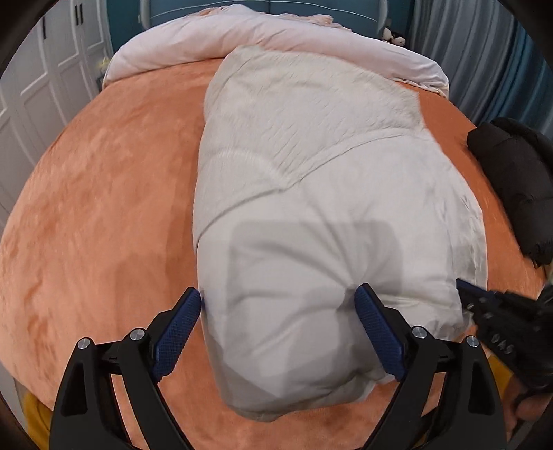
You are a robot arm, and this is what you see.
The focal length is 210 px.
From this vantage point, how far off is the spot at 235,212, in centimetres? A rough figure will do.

12 cm

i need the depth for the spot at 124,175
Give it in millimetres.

260 mm

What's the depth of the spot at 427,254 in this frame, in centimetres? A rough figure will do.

11 cm

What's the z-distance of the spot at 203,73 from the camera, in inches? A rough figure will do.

20 in

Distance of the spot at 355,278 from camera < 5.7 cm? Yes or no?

no

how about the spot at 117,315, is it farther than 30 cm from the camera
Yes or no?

no

